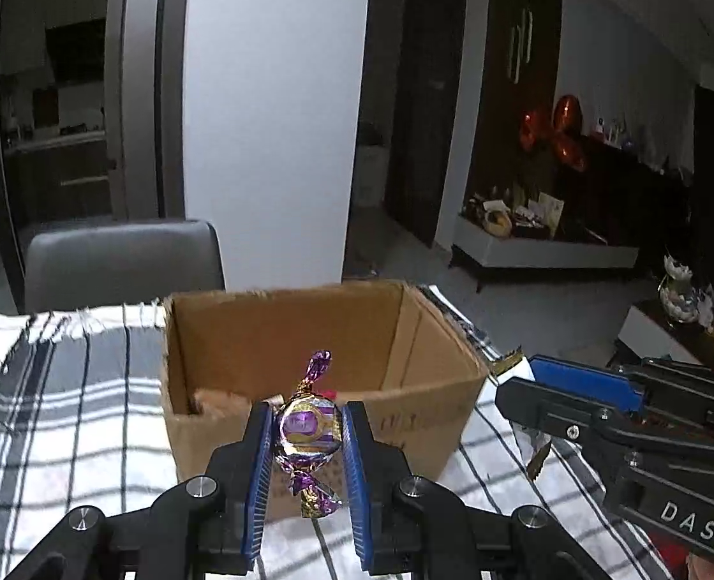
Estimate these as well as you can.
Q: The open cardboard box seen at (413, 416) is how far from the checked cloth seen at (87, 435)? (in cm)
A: 33.8
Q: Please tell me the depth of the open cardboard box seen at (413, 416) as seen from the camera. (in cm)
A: 26.7
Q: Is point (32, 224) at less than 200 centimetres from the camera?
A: No.
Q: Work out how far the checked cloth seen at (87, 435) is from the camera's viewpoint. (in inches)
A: 12.8
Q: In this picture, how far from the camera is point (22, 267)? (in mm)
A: 1159
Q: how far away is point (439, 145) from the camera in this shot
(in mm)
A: 2731
